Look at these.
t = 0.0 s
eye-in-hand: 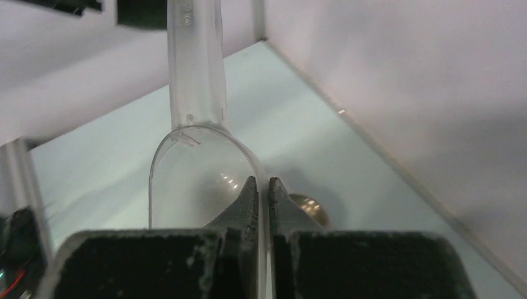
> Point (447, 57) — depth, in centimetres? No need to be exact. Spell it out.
Forty-one centimetres.
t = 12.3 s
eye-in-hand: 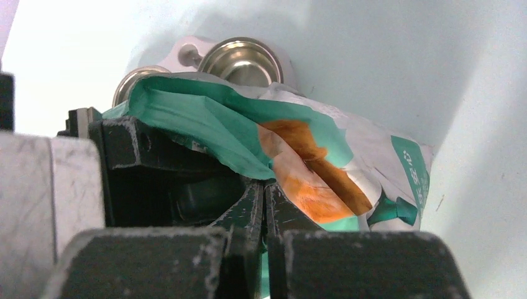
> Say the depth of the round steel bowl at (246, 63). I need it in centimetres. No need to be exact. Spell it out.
Forty centimetres.
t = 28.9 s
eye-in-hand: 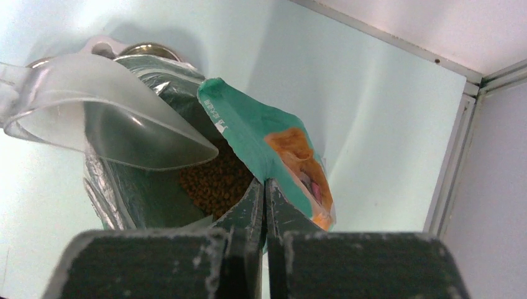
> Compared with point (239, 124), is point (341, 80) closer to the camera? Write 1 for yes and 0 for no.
0
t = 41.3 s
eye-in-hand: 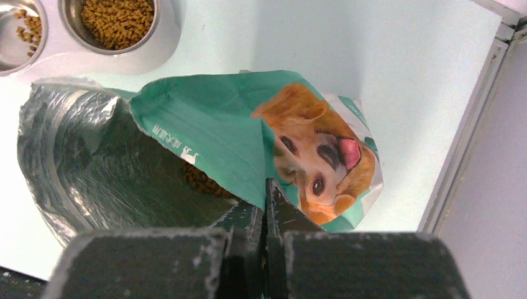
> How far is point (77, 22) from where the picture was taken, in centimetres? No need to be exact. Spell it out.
Thirty-seven centimetres.
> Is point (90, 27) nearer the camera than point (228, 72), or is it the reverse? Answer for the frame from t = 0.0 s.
Point (90, 27).
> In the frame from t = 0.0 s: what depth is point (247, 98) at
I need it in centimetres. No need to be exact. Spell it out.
Seventy-three centimetres.
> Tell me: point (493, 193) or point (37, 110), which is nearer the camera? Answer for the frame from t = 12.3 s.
Point (493, 193).
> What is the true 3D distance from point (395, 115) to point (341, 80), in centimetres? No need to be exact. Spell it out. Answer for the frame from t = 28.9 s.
Thirteen centimetres.
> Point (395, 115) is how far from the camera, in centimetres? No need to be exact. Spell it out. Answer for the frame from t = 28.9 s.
Fifty-four centimetres.
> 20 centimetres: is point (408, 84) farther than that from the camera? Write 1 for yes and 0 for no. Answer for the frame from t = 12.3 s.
1
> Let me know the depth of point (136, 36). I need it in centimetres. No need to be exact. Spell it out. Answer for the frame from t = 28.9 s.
Fifty-one centimetres.
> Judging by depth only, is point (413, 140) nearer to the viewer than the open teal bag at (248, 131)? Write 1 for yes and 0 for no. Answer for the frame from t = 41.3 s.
0
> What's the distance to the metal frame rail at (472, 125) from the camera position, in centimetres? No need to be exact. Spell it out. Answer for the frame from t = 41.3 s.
Forty-nine centimetres.
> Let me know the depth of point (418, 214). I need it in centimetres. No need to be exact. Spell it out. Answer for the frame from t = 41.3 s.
Forty-seven centimetres.
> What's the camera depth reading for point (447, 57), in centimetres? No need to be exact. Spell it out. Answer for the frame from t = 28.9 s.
Fifty-seven centimetres.
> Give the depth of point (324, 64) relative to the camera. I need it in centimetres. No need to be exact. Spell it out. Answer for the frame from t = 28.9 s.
Fifty-four centimetres.
